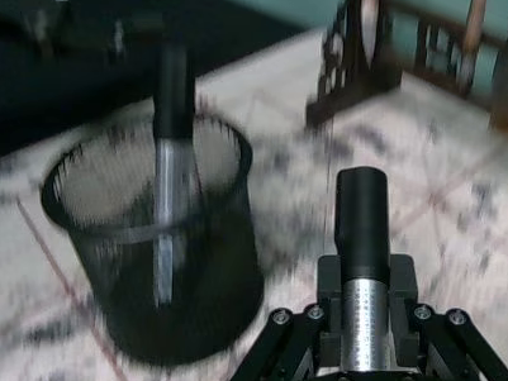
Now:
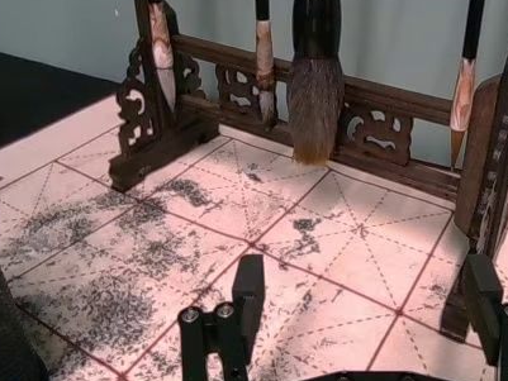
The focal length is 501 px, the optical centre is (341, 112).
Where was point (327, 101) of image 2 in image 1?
out of view
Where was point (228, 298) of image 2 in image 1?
[410, 246]
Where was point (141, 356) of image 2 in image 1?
hidden
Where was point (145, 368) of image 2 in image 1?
hidden
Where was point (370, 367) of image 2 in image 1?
out of view
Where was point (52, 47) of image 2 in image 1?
out of view
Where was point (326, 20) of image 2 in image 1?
out of view
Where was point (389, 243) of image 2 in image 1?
out of view
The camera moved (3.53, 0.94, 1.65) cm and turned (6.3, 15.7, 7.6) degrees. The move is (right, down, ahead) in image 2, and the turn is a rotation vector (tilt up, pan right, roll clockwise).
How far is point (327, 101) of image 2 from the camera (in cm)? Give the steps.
In image 1: out of view, so can't triangulate
Depth ≈ 26.7 cm
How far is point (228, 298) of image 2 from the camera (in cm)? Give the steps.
In image 1: (410, 246)
Lens distortion: small
Without the rotation = (410, 246) rotated by (-6.3, -15.7, -7.6) degrees = (294, 305)
Shift in x = 294 − 228 = 66 px
Pixels from centre = 294 − 341 = -47 px
Depth = (focal length × move right − pixels from centre × move ahead) / shift = (501 × 3.53 − (-47) × 1.65) / 66 = (1768.53 − (-77.55)) / 66 = 1846.08 / 66 = 28.0 cm
